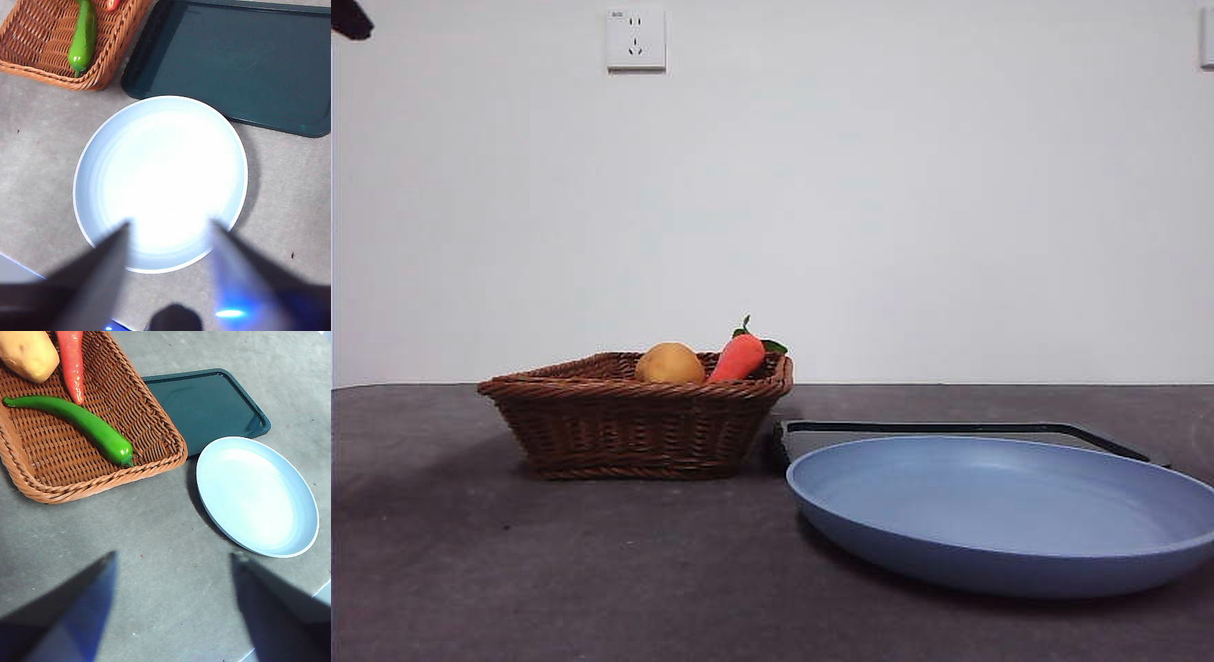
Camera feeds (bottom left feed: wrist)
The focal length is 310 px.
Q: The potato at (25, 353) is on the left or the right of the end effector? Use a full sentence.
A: With respect to the fingers, the potato at (25, 353) is located on the left.
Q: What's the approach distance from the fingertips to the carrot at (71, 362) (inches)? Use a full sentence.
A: In the gripper's forward direction, the gap from the tips to the carrot at (71, 362) measures 12.8 inches.
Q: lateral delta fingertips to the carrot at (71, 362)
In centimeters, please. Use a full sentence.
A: Laterally, the carrot at (71, 362) lies away from the gripper tips by 13.3 centimeters to the left.
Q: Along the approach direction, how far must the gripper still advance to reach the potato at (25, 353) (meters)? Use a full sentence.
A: The approach depth from the fingertips to the potato at (25, 353) is about 0.285 meters.
